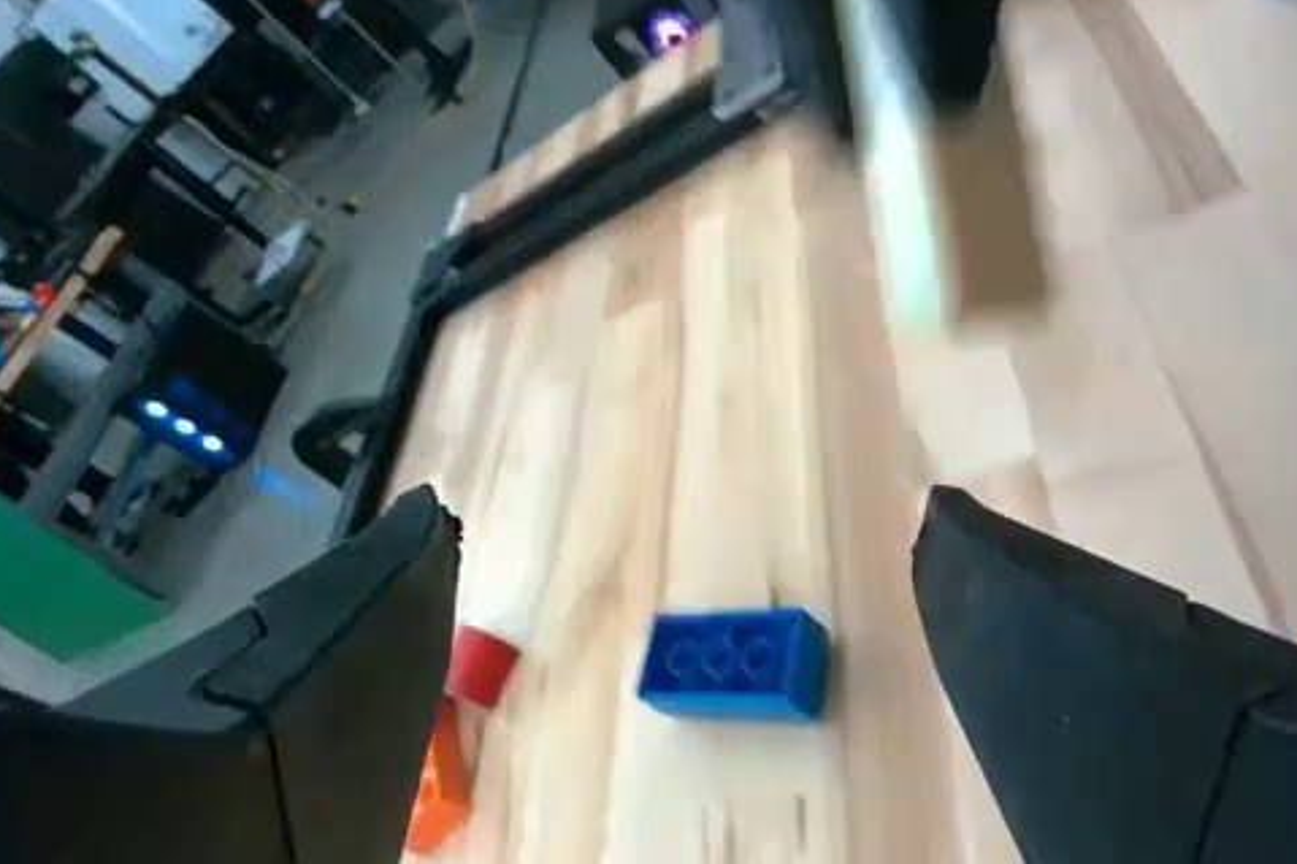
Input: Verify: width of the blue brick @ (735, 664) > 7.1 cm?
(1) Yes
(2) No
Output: 2
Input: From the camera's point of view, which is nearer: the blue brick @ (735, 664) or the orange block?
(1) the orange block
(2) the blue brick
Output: 2
